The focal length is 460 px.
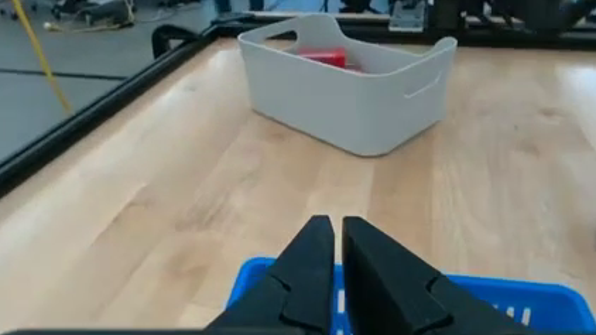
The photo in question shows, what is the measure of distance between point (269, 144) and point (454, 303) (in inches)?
15.22

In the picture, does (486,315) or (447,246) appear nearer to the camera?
(486,315)

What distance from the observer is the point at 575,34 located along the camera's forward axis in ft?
2.13

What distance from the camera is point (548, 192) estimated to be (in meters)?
0.36

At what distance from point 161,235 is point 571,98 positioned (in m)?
0.46

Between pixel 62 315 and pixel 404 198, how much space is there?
25.2cm

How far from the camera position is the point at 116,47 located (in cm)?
362.9

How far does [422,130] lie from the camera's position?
45.5cm

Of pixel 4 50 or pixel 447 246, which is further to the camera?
pixel 4 50

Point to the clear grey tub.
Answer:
[348, 82]

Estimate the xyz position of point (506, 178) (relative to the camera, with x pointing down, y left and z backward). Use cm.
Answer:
(0.9, -17.3, -38.2)

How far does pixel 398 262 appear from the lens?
80mm

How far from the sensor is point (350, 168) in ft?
1.32

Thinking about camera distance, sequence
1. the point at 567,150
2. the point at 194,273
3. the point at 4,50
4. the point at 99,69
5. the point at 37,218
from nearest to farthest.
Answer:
the point at 194,273
the point at 37,218
the point at 567,150
the point at 99,69
the point at 4,50

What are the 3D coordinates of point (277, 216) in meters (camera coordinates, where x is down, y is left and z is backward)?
(0.037, 0.016, -0.351)

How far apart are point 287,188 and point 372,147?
3.43 inches

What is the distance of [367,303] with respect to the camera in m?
0.08

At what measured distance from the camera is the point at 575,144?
42.4cm
